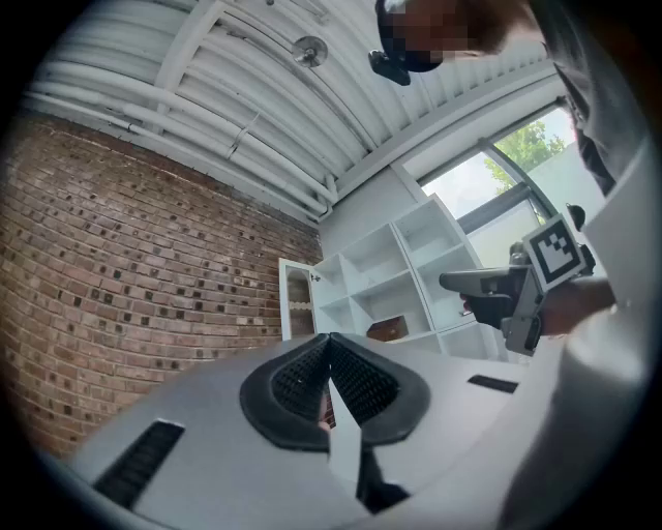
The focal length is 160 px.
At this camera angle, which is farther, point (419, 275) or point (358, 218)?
point (358, 218)

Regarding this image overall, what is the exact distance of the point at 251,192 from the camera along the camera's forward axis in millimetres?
1257

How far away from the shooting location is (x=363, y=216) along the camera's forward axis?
1.490 m

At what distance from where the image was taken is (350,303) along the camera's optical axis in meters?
0.914

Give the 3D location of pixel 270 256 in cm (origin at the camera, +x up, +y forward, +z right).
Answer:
(2.4, 114.4, -45.1)

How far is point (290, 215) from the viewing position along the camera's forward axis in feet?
5.137

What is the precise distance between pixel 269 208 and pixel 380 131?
1342mm

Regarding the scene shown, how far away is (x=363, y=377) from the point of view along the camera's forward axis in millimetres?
70

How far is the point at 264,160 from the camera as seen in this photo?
3.774 feet

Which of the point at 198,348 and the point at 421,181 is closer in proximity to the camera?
the point at 198,348

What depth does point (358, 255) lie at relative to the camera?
3.806 ft

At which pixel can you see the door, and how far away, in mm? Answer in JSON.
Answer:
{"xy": [298, 300], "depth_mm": 996}

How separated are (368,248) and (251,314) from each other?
89.0cm

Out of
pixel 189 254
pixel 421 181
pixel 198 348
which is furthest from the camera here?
pixel 421 181

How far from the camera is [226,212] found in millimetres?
984

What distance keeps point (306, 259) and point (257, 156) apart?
1008 millimetres

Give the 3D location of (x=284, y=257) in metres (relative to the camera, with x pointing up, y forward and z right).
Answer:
(0.017, 1.254, -0.369)

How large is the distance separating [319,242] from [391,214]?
32.87 inches
